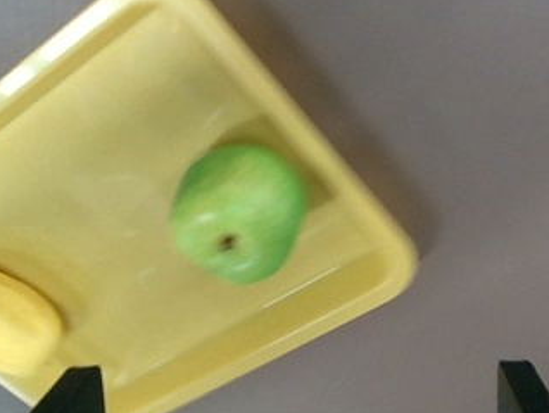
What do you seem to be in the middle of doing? I seem to be picking up items from a tray or placing them in it, though a single picture doesn't show which.
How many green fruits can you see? There is one green fruit.
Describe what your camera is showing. A green, apple-like fruit sits in a yellow tray on a plain greyish surface, with a rounded yellow object partly in view at the left and dark gripper tips at the bottom edge.
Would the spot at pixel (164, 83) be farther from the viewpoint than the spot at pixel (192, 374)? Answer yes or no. no
